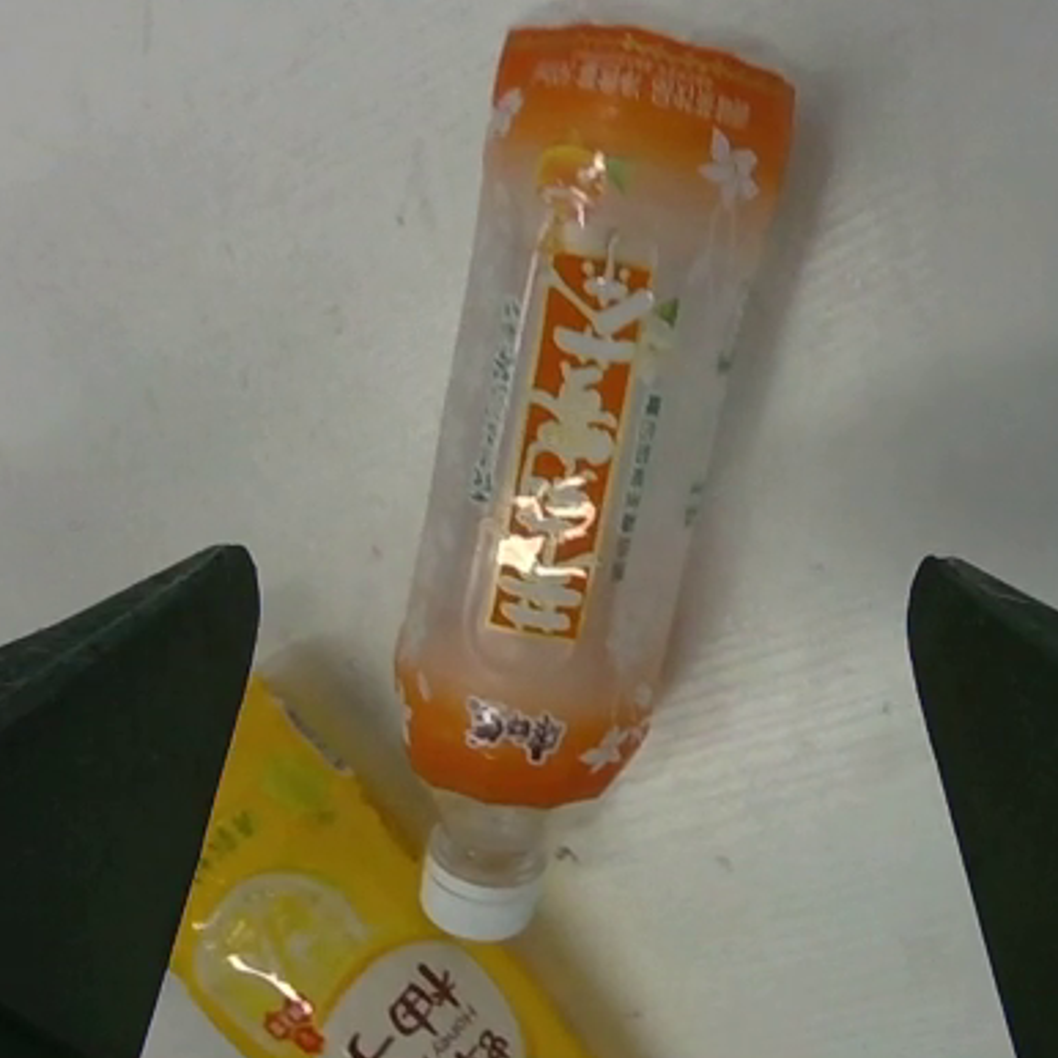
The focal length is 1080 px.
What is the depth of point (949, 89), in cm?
24.6
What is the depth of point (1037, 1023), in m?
0.106
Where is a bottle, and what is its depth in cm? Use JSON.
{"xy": [637, 141], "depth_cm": 20.9}
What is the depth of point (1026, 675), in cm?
10.9
